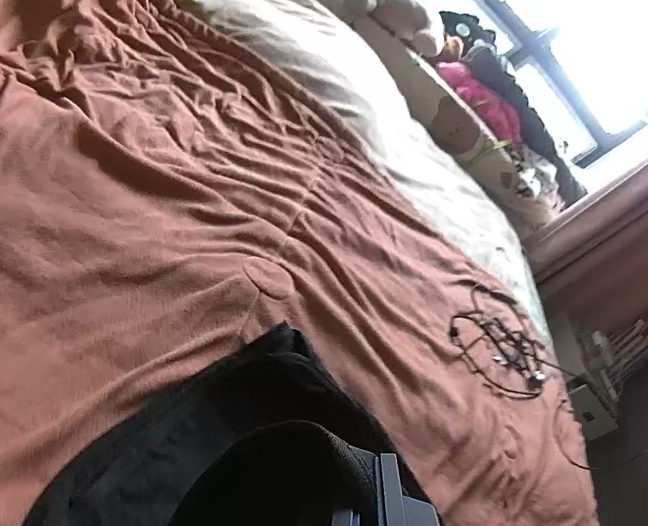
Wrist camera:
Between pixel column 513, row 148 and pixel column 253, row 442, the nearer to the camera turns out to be pixel column 253, row 442.
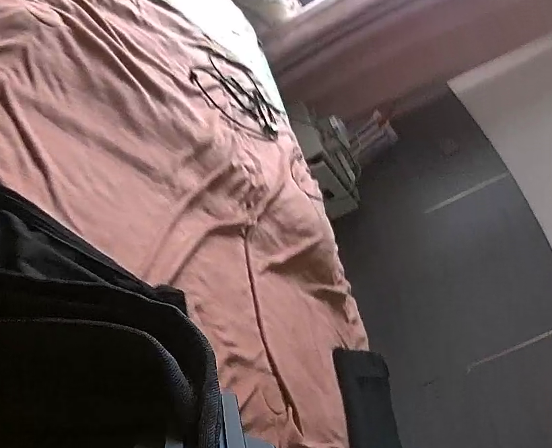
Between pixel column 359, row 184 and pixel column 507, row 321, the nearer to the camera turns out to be pixel column 507, row 321.
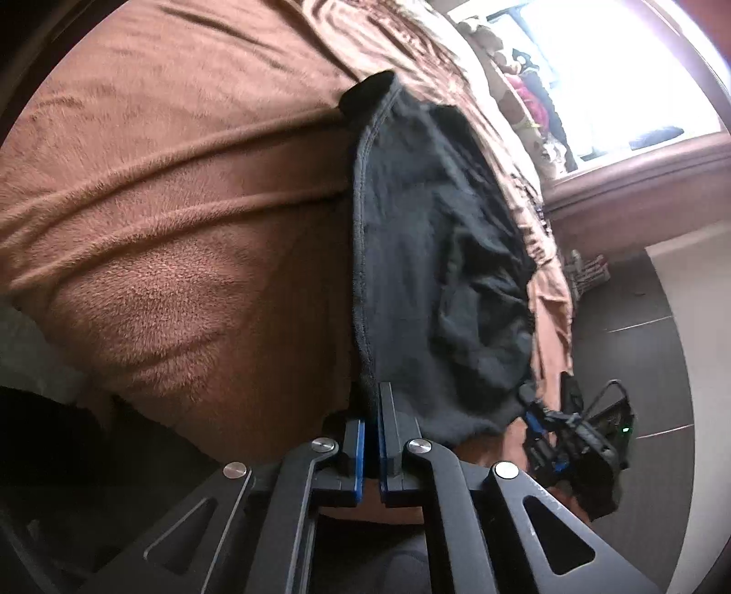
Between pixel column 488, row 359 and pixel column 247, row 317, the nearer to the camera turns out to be pixel column 247, row 317.
